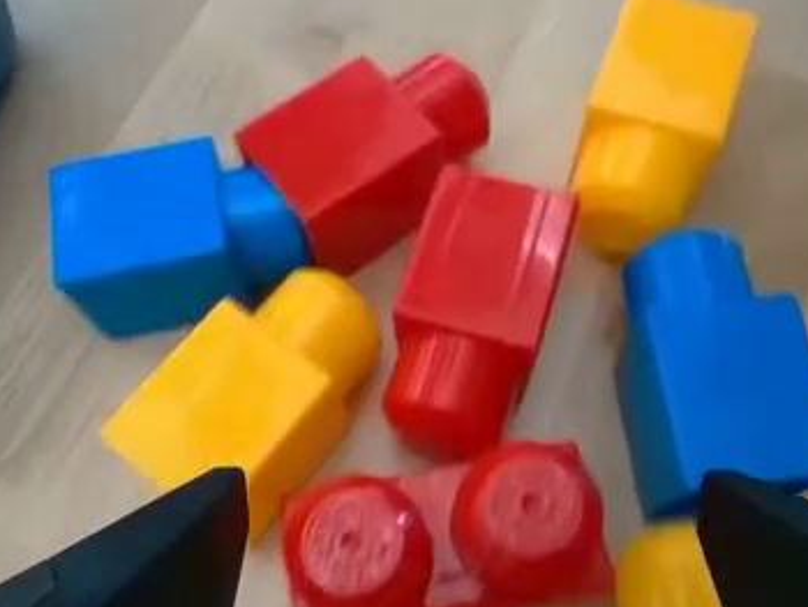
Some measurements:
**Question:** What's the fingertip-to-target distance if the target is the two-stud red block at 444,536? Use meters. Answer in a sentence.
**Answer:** The gap from the gripper tips to the two-stud red block at 444,536 is around 0.033 m.

